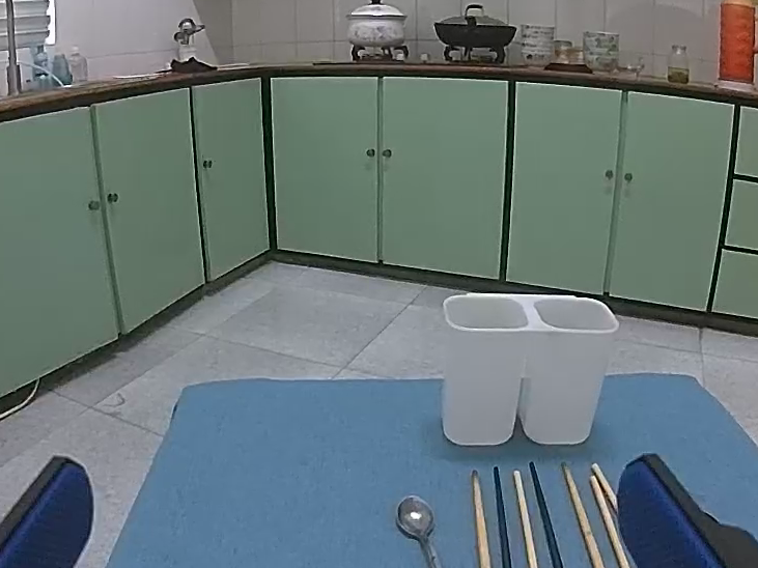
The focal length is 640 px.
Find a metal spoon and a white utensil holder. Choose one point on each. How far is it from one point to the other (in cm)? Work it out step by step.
Metal spoon: at (413, 514), depth ≈ 46.9 cm
White utensil holder: at (528, 360), depth ≈ 52.8 cm
Gap in the image plane ≈ 15.3 cm
Depth gap = 52.8 - 46.9 = 5.9 cm
Distance = √(gap in the image plane² + depth gap²) = √(15.3² + 5.9²) = 16.4 cm
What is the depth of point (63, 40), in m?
2.025
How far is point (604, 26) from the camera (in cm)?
219.8
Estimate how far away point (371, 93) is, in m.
2.156
